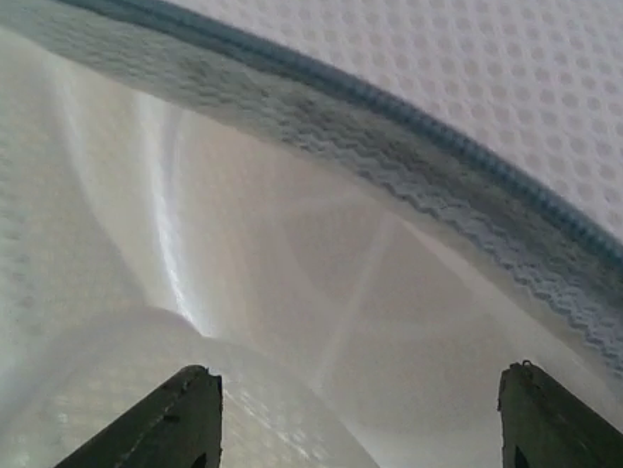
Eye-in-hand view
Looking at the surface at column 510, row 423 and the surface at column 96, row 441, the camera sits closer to the surface at column 96, row 441.
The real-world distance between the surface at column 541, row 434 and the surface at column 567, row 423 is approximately 0.7 cm.
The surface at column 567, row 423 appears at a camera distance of 6.8 cm.
